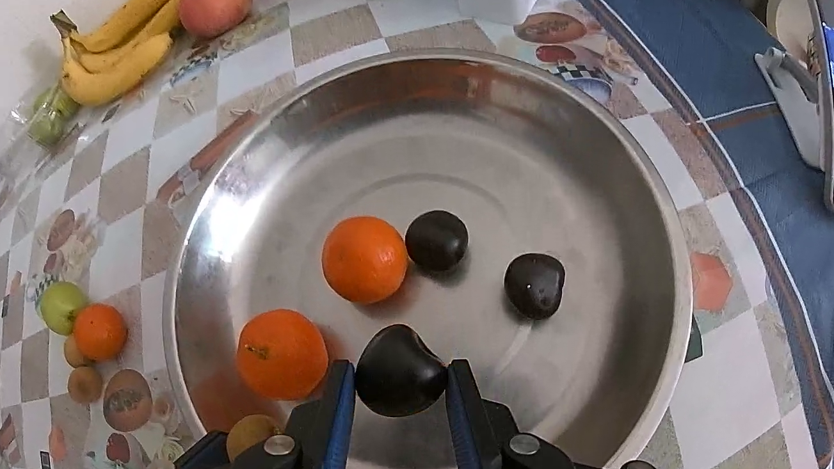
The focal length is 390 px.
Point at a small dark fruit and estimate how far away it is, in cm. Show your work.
Position in the image: (399, 378)
Edge pixels: (368, 343), (426, 408)
Span in pixels = √((426 - 368)² + (408 - 343)²) = 87 px
Physical span ≈ 2.7 cm
Depth = focal length × physical span / span in pixels = 390 × 2.7 / 87 = 12.1 cm
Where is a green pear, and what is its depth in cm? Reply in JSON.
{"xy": [62, 300], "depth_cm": 19.5}
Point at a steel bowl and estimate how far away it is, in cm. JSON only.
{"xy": [485, 138], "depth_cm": 19.2}
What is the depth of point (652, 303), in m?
0.132
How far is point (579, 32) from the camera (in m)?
0.211
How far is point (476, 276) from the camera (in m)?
0.174
